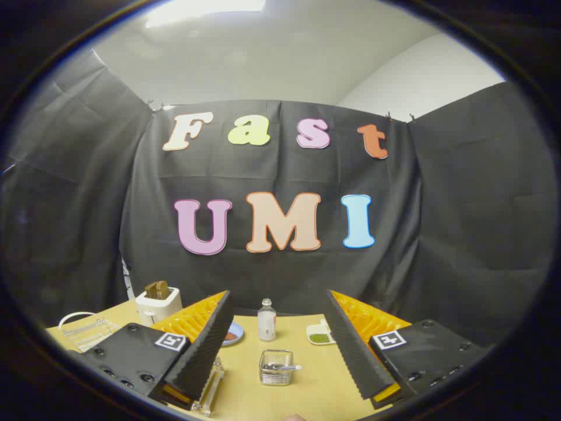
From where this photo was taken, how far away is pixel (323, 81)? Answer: 1839 millimetres from the camera.
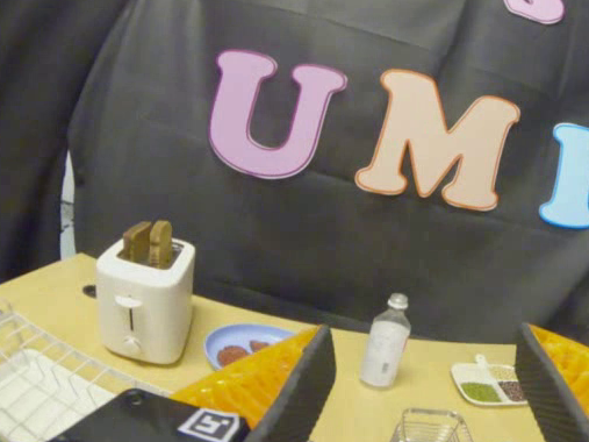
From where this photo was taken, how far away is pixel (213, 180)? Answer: 865 millimetres from the camera.
